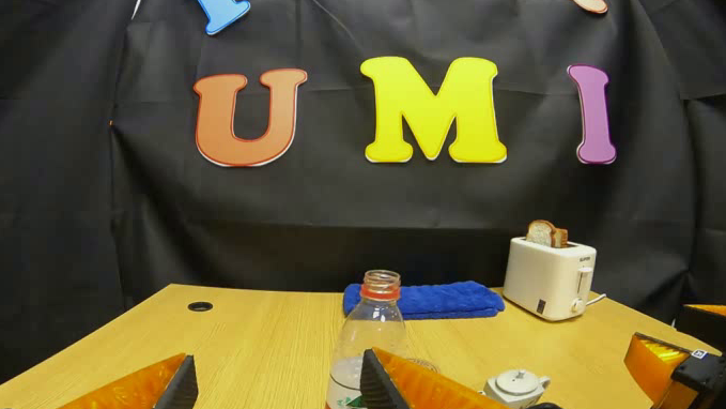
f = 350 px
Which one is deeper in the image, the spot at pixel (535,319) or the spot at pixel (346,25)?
the spot at pixel (346,25)
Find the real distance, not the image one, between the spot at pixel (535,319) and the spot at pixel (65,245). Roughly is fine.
approximately 102cm
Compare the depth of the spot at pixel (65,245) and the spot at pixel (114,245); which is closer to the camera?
the spot at pixel (65,245)
